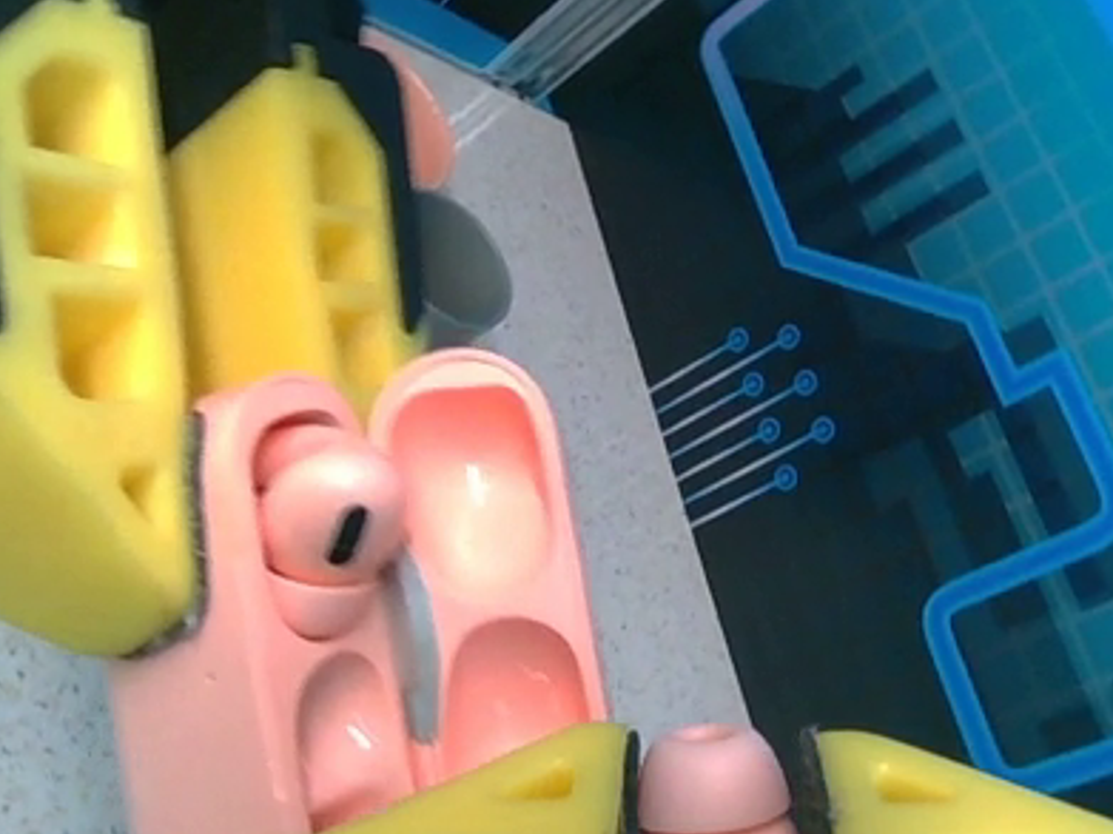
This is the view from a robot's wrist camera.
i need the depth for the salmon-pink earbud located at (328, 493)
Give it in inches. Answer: 4.5 in.
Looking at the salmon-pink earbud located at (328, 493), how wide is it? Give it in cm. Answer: It measures about 1.4 cm.
